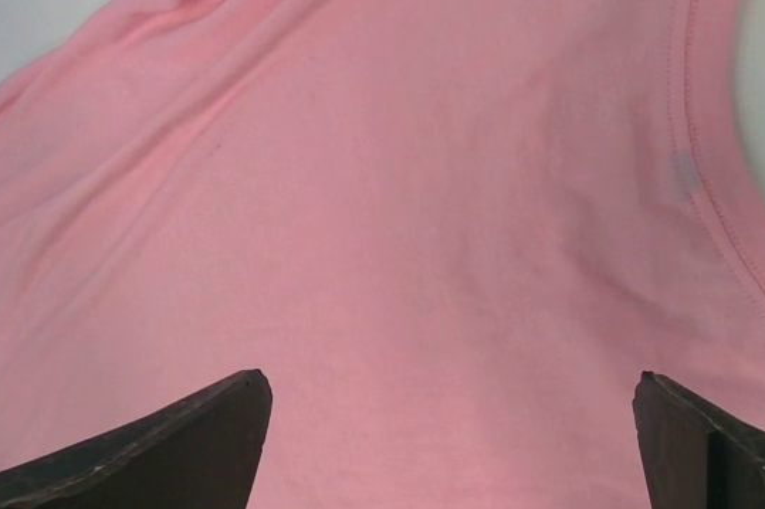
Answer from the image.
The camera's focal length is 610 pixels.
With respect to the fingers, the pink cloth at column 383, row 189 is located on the left.
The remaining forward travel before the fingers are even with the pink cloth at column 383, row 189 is 14.3 centimeters.
